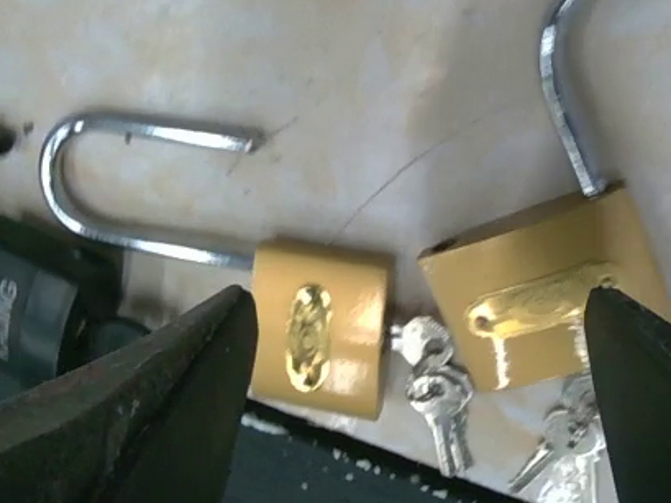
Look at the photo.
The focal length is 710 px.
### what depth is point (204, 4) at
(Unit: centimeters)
22.2 cm

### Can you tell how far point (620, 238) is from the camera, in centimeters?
19.4 cm

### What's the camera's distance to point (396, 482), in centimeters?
26.6 cm

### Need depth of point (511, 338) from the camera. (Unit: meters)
0.214 m

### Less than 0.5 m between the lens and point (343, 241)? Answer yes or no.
Yes

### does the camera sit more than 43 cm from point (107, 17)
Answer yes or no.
No

